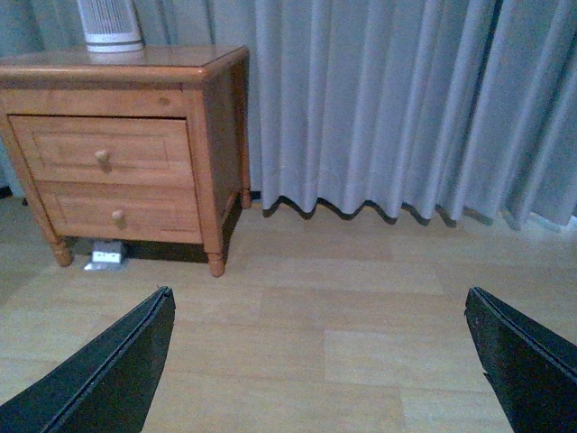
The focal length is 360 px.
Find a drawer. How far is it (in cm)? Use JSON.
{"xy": [65, 149], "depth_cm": 74.5}
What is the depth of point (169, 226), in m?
0.813
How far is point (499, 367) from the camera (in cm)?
8.6
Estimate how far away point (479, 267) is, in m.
0.971
